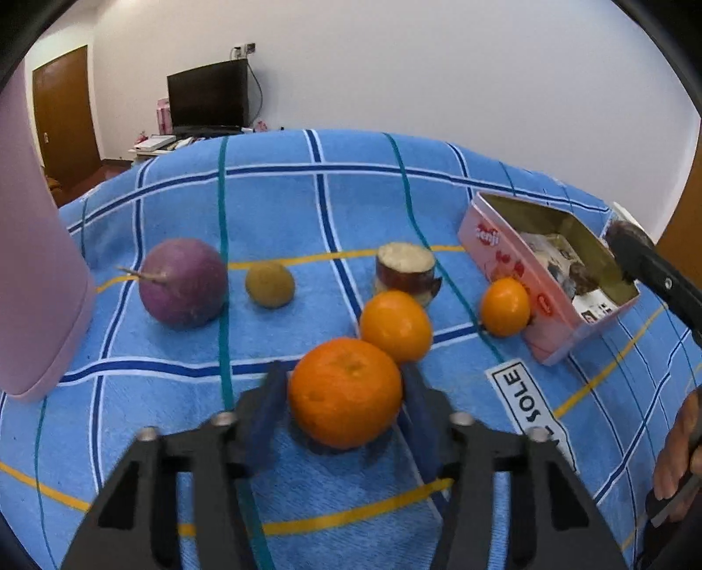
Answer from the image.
### Point to a small brown fruit.
(269, 285)

### Is the separation between the spot at pixel (135, 254) and the camera under 4.3 inches?
Nope

### Is there an orange in this image?
Yep

### Find the purple radish. Give the pixel, then the depth in inches.
(184, 283), 4.4 inches

### Point to the pink tin.
(505, 263)

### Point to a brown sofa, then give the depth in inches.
I'd need a view that shows the brown sofa, and this one doesn't.

